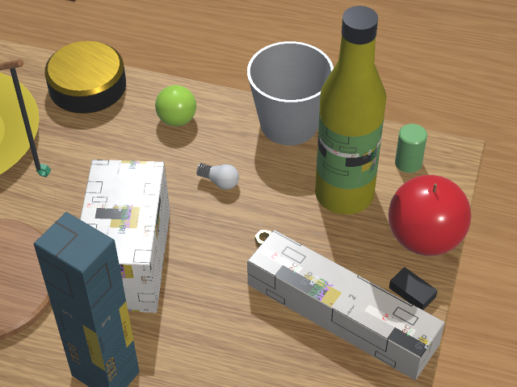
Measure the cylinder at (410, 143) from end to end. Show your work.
Actual size: about 5.0 cm
Opposite edges: (406, 171), (414, 124)
Size in pixels = sqrt((414 - 406)^2 + (171 - 124)^2) = 48 px
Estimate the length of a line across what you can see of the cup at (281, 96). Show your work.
Actual size: about 10.6 cm
Opposite edges: (271, 140), (296, 42)
Size in pixels = sqrt((296 - 271)^2 + (140 - 42)^2) = 101 px
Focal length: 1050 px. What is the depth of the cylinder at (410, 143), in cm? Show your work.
Depth = focal length * actual size / size in pixels = 1050 * 5.0 / 48 = 109.4 cm
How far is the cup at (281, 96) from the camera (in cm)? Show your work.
Depth = focal length * actual size / size in pixels = 1050 * 10.6 / 101 = 110.2 cm
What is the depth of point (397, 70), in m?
2.253
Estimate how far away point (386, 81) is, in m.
2.232
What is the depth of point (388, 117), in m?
2.166
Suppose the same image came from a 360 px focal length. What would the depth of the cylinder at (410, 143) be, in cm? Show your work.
Depth = focal length * actual size / size in pixels = 360 * 5.0 / 48 = 37.5 cm
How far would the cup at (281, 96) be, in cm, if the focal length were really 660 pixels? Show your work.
Depth = focal length * actual size / size in pixels = 660 * 10.6 / 101 = 69.3 cm
